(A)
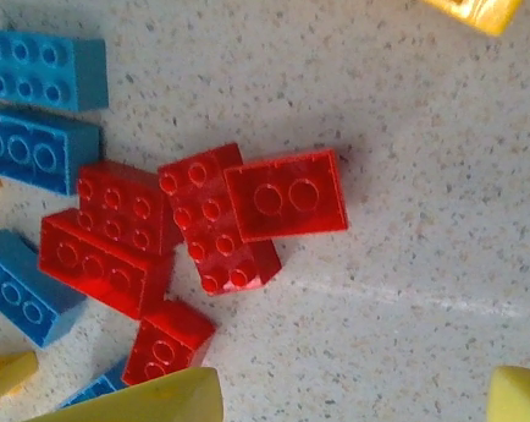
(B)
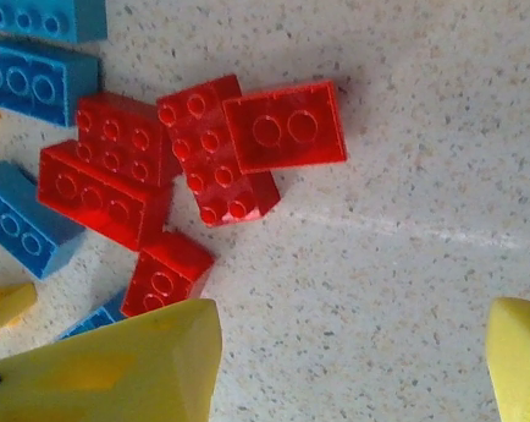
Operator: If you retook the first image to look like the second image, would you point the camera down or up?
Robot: down
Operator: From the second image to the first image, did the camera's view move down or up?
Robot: up
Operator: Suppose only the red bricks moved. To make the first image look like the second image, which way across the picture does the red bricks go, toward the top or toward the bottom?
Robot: toward the top
